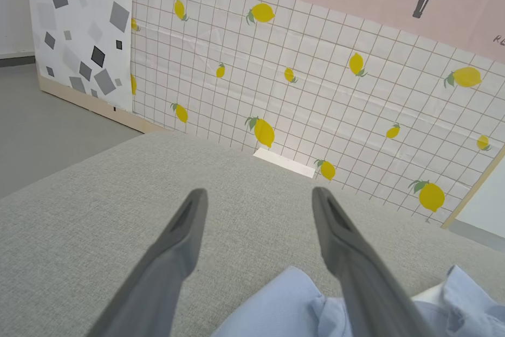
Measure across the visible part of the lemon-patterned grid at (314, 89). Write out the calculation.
True span ≈ 119.6 cm
Opposite edges: (140, 29), (496, 153)
Span in the image = √((496 − 140)² + (153 − 29)²) = 377 px
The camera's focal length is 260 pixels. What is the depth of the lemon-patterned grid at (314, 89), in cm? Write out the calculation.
Depth = focal length × true span / span in the image = 260 × 119.6 / 377 = 82.5 cm
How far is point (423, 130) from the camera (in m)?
0.765
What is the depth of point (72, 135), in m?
1.030
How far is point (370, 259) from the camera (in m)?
0.070
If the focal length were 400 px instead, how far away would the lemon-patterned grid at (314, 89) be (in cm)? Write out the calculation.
Depth = focal length × true span / span in the image = 400 × 119.6 / 377 = 126.9 cm
